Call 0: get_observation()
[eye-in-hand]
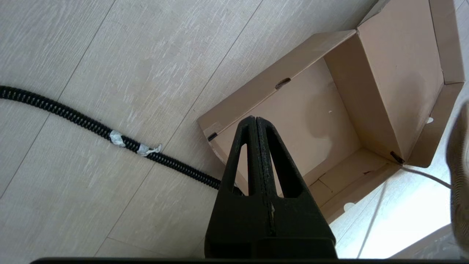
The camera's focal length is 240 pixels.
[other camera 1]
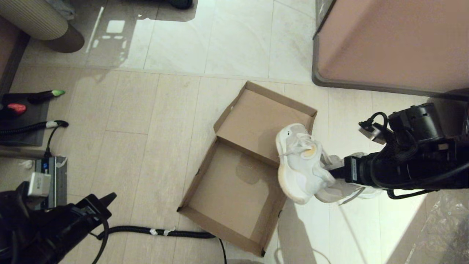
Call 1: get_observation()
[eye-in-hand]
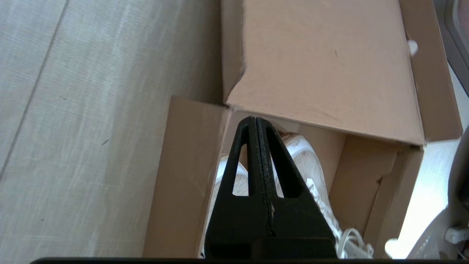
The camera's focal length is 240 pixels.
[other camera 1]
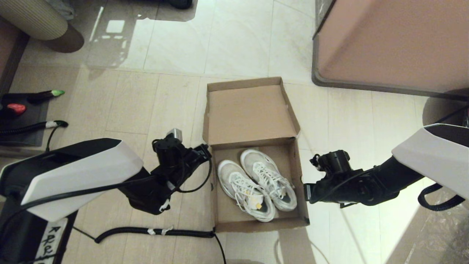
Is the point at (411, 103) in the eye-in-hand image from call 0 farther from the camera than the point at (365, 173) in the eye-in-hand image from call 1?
yes
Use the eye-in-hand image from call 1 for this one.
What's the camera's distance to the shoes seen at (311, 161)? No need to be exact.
approx. 271 millimetres
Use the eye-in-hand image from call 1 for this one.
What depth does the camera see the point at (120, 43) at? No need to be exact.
approx. 196 millimetres
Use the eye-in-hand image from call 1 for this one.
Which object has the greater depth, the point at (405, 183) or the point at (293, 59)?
the point at (405, 183)
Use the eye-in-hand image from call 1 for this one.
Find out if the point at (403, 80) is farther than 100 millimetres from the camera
yes
